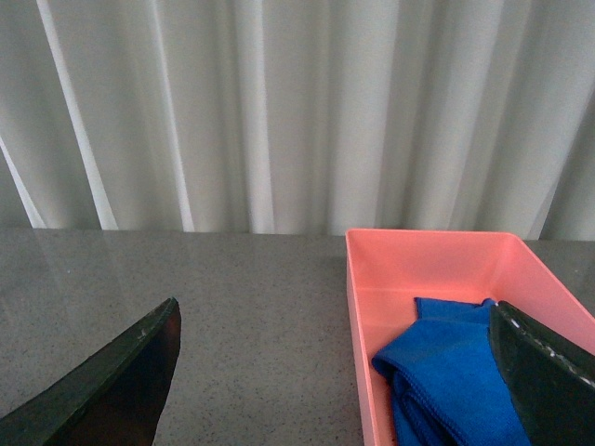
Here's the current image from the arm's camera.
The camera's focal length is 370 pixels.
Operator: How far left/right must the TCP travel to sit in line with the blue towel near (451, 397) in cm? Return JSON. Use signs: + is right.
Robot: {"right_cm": 13.0}
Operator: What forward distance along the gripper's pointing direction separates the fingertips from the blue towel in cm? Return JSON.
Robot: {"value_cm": 13.5}
